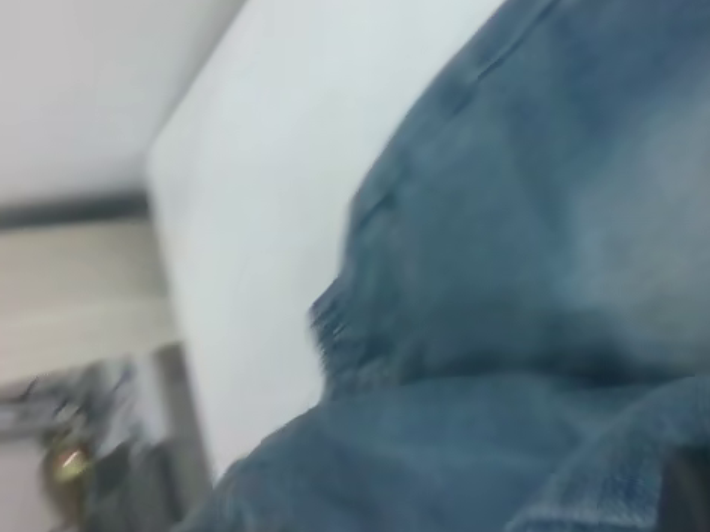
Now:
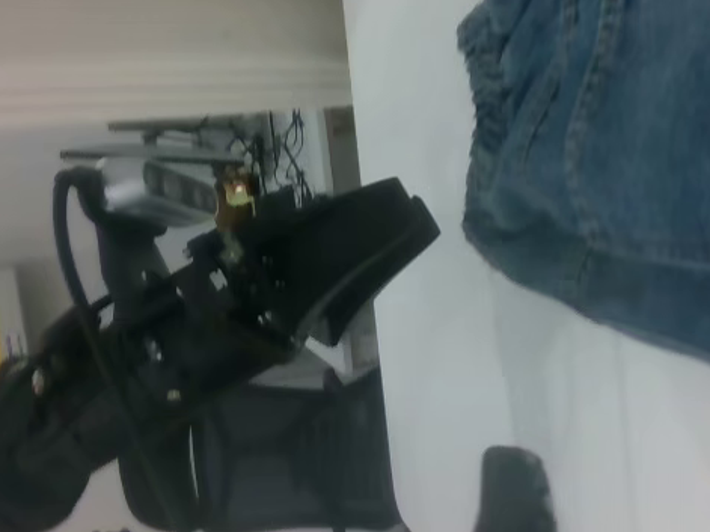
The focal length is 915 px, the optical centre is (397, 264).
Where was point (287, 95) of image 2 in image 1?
[115, 340]
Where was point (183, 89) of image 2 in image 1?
[8, 350]
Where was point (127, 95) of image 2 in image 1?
out of view
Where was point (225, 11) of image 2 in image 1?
[44, 270]
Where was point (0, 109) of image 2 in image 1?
out of view
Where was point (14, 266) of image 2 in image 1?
out of view
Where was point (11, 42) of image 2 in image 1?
out of view
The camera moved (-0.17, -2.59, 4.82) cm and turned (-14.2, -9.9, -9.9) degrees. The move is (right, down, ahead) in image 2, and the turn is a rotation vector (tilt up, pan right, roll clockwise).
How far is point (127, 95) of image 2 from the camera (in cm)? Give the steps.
Same point in image 1: out of view, so can't triangulate
Estimated depth ≈ 81.6 cm
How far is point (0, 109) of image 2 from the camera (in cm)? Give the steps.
Same point in image 1: out of view, so can't triangulate
Estimated depth ≈ 77.6 cm
